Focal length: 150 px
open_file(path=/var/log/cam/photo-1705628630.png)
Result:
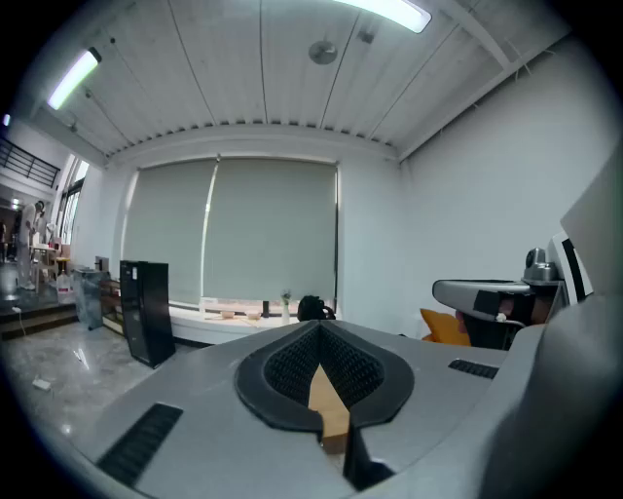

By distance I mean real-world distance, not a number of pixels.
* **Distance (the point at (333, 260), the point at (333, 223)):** 1.6 ft
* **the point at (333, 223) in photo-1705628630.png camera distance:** 6.2 ft
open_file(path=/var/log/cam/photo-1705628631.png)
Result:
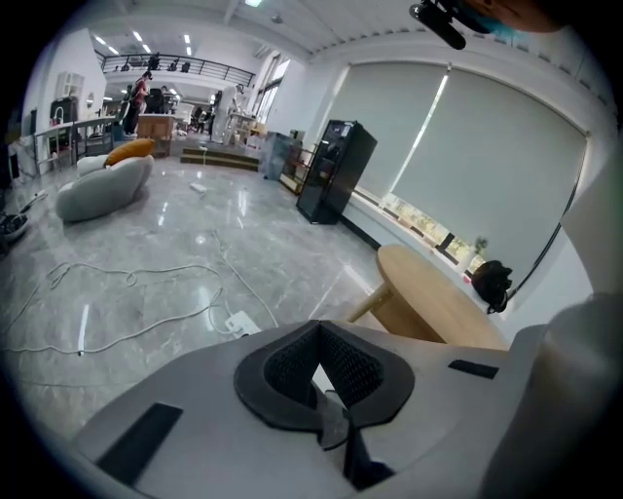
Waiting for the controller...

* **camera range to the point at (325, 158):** 4.2 ft
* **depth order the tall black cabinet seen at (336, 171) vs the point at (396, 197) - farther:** the point at (396, 197)
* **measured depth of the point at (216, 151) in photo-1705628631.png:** 6.8 ft
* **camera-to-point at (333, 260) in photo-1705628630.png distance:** 6.1 ft
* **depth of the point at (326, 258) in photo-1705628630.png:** 6.0 ft
